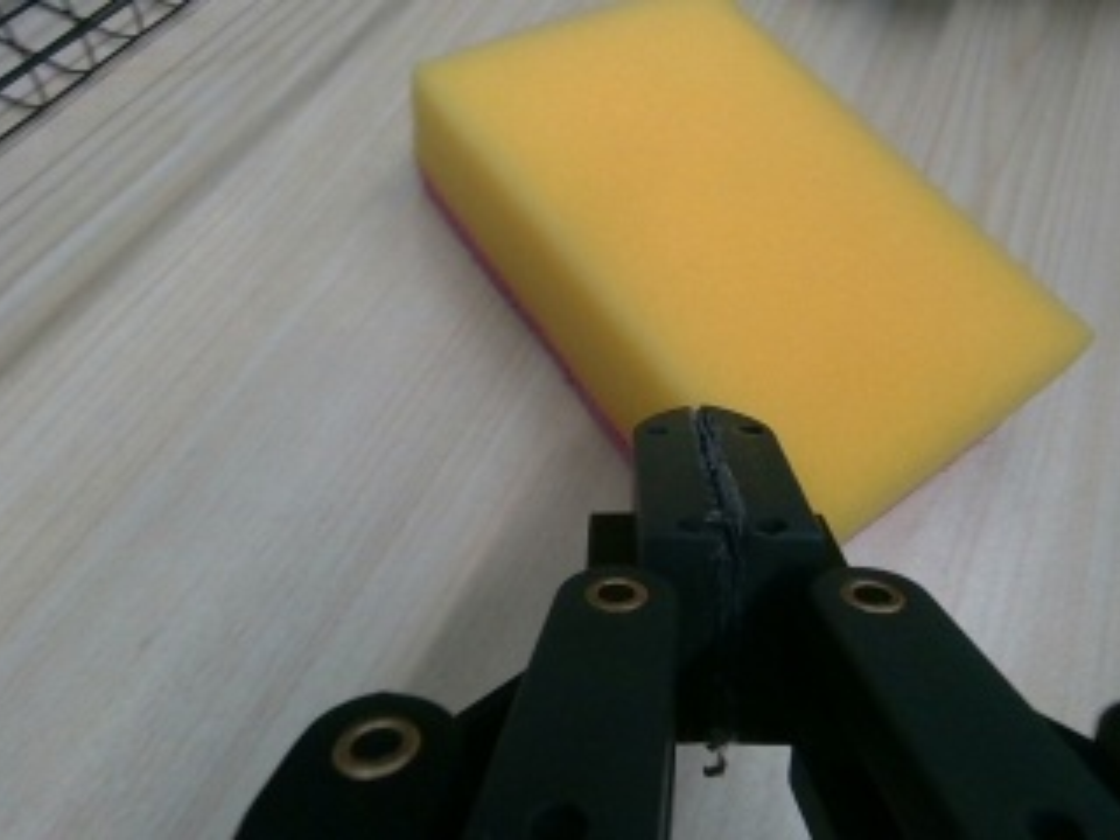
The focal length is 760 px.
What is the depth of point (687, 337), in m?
0.121
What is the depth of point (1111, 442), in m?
0.162
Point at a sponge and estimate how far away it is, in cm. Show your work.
Location: (736, 264)
Edge pixels: (485, 46), (942, 464)
Span in the image = √((942 - 485)² + (464 - 46)²) = 619 px
Actual span ≈ 11.6 cm
Depth = focal length · actual span / span in the image = 760 · 11.6 / 619 = 14.2 cm
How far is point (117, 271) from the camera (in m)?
0.142
